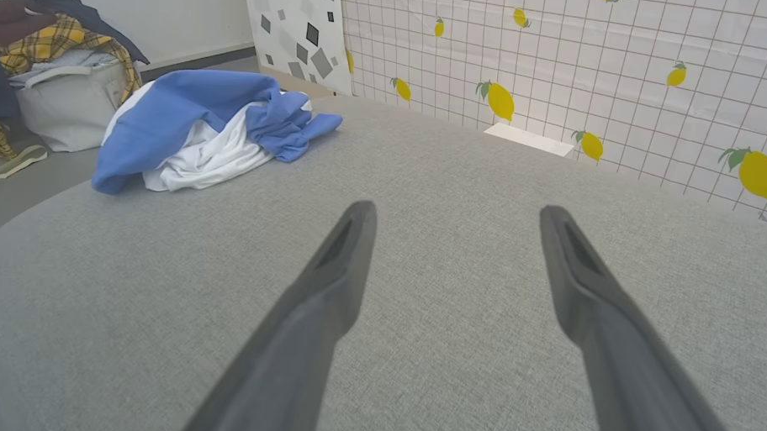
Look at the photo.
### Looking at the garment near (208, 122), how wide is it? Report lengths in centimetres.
11.3 cm

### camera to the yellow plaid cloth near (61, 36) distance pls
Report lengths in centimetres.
109.6 cm

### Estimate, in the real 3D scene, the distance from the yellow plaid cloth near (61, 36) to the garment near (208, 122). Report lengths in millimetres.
1099 mm

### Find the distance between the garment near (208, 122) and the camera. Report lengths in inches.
16.6 in

